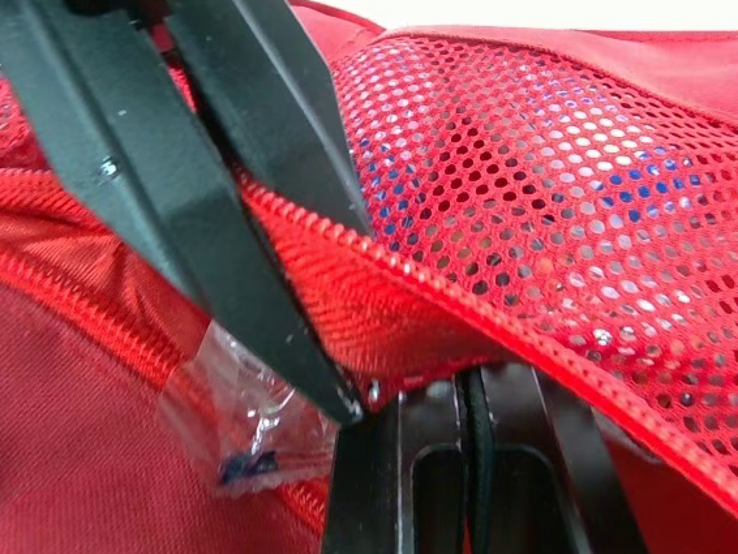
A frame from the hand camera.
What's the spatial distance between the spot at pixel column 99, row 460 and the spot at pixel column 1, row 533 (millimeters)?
Looks like 22 mm.
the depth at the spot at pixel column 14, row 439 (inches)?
It's 3.8 in away.
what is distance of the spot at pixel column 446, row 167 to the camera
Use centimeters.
It's roughly 9.2 cm from the lens.
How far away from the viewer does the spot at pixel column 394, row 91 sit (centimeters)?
Depth: 11.3 cm.
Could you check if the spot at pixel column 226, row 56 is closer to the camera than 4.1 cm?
No.
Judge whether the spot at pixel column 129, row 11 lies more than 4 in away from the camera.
No.
